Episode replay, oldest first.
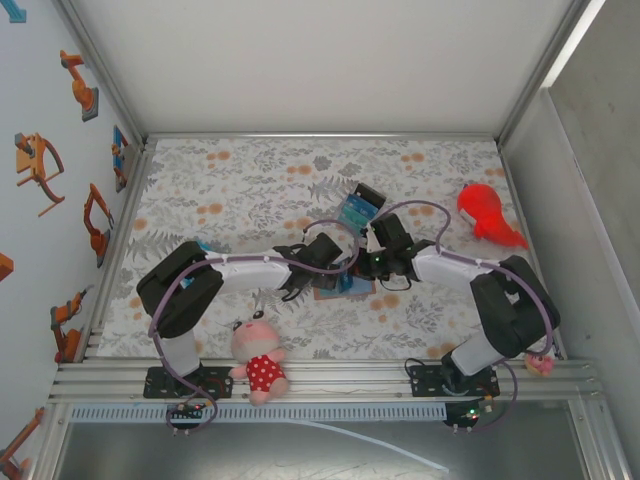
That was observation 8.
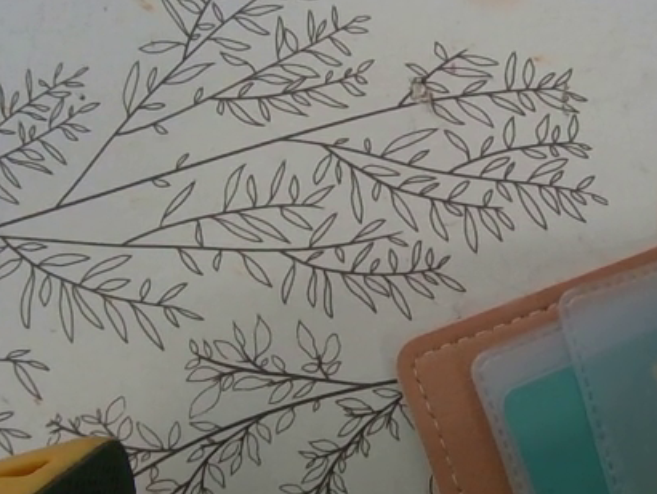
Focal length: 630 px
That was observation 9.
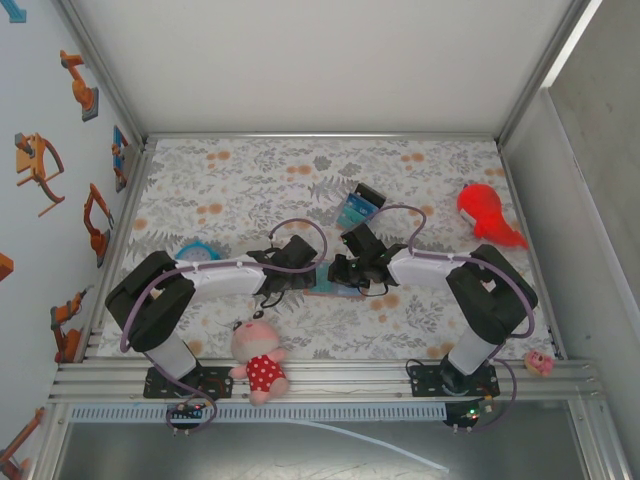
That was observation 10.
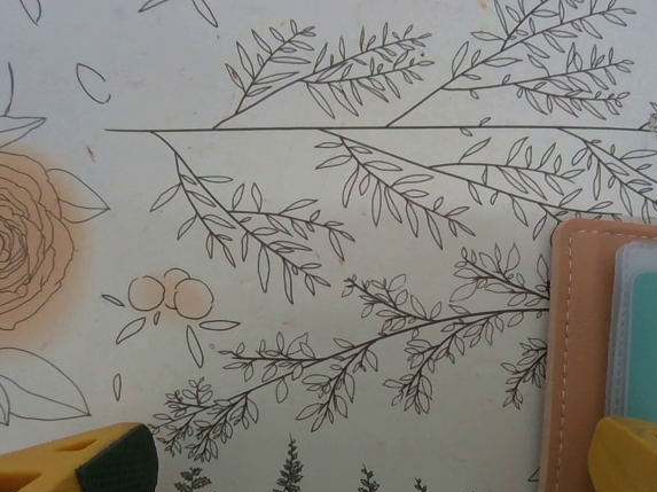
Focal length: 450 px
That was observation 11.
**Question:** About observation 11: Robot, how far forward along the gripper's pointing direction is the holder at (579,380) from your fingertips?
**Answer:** about 1.6 cm

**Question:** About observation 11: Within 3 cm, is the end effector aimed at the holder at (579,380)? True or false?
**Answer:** false

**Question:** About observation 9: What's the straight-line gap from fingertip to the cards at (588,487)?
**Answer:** about 2.4 cm

